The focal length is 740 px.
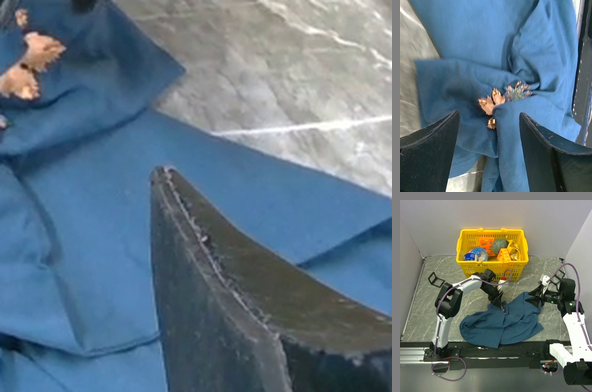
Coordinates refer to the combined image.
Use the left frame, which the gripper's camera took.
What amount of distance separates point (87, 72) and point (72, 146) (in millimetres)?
40

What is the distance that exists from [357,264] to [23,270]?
16.9 centimetres

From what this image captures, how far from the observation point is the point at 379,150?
0.42m

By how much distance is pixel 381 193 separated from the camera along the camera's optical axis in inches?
16.51

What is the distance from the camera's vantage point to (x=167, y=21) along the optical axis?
0.43 m

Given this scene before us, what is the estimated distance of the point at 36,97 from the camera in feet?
1.23

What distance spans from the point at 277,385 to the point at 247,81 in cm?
37.5

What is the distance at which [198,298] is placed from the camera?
93 millimetres

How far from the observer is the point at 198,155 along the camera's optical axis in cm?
40.2

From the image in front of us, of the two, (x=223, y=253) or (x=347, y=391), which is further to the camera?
(x=223, y=253)

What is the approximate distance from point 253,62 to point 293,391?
38.6cm

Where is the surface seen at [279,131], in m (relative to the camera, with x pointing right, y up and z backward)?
(0.045, 0.037, -0.421)

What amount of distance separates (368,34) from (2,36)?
21.4 cm

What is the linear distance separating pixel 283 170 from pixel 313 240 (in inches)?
1.53

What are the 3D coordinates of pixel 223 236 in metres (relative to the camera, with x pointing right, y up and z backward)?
(0.004, -0.006, -0.109)

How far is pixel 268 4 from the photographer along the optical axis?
17.33 inches

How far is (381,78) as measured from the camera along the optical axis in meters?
0.44

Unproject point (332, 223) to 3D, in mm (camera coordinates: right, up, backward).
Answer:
(67, -12, -394)

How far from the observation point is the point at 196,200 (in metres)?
0.12
